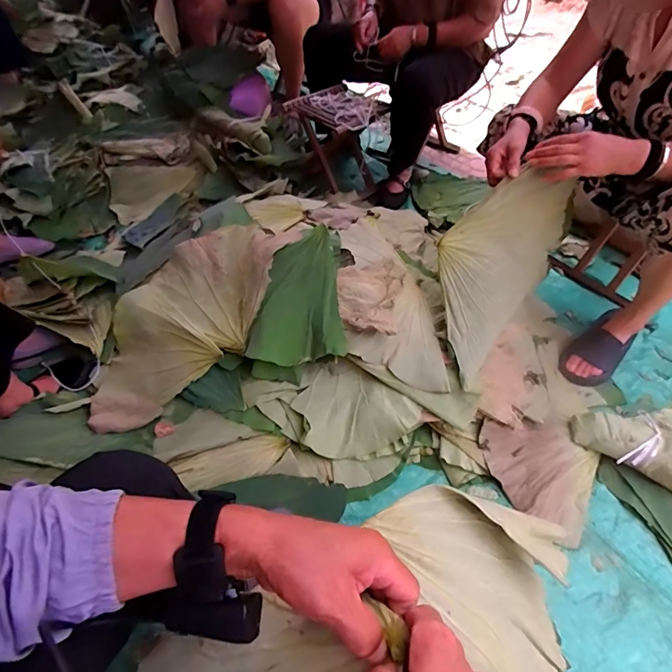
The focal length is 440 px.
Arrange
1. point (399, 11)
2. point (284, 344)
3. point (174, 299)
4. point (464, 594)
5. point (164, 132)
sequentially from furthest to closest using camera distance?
1. point (164, 132)
2. point (399, 11)
3. point (174, 299)
4. point (284, 344)
5. point (464, 594)

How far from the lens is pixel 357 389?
95.6 centimetres

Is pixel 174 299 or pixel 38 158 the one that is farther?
pixel 38 158

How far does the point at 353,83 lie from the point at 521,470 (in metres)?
1.361

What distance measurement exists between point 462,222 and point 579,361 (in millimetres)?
481

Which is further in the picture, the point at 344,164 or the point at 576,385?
the point at 344,164

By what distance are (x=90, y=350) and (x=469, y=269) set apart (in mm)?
885

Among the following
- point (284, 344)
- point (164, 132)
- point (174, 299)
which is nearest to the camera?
point (284, 344)

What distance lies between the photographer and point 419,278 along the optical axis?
39.05 inches

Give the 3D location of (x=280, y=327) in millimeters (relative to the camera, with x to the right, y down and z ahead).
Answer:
(-115, -18, 922)

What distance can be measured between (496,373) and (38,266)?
3.752ft

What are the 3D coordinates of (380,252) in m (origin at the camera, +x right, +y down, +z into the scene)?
(0.104, -0.197, 1.036)

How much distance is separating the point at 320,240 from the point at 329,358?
10.23 inches

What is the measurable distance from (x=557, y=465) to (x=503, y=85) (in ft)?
6.721

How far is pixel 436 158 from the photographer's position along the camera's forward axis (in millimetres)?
1772

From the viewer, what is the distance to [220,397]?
0.966 m

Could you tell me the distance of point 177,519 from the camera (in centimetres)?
32.8

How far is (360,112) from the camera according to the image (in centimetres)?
136.2

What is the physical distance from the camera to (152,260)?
1228 millimetres

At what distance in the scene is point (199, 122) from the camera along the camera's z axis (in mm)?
1535

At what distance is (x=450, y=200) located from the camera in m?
1.509

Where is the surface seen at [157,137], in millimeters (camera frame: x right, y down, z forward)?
(-645, -715, 1592)

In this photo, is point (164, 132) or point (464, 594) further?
point (164, 132)
